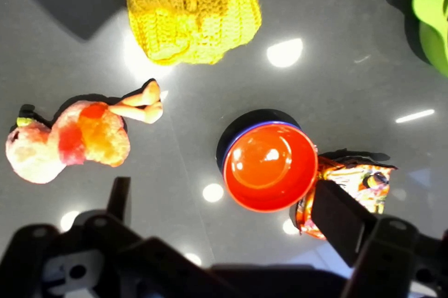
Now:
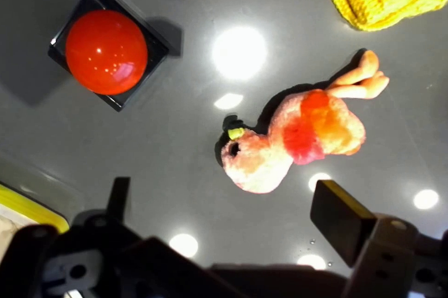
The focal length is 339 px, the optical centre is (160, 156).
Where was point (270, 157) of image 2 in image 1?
[43, 151]
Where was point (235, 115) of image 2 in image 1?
[32, 105]
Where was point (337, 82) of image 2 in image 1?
[124, 101]
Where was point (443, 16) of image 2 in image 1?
[219, 71]
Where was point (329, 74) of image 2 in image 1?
[123, 92]
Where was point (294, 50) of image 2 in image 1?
[94, 61]
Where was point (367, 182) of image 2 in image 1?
[145, 195]
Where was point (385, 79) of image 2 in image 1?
[160, 110]
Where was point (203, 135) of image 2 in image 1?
out of view
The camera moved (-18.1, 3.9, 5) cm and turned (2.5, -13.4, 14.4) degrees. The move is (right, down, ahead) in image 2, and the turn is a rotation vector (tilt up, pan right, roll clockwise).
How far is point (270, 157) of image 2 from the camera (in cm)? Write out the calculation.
In image 1: (43, 151)
Lens distortion: small
Corrected for the turn = (43, 151) rotated by (-2.5, 13.4, -14.4) degrees = (130, 184)
Disparity in x = 130 − 270 = -140 px
Pixels from centre = 130 − 160 = -30 px
Depth = (focal length × move right − pixels from centre × move ahead) / disparity = (339 × (-18.1) − (-30) × 5) / (-140) = (-6135.9 − (-150)) / (-140) = -5985.9 / (-140) = 42.8 cm
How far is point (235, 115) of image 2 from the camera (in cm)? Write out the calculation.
In image 1: (32, 105)
Lens distortion: small
Corrected for the turn = (32, 105) rotated by (-2.5, 13.4, -14.4) degrees = (110, 144)
Disparity in x = 110 − 235 = -125 px
Pixels from centre = 110 − 160 = -50 px
Depth = (focal length × move right − pixels from centre × move ahead) / disparity = (339 × (-18.1) − (-50) × 5) / (-125) = (-6135.9 − (-250)) / (-125) = -5885.9 / (-125) = 47.1 cm
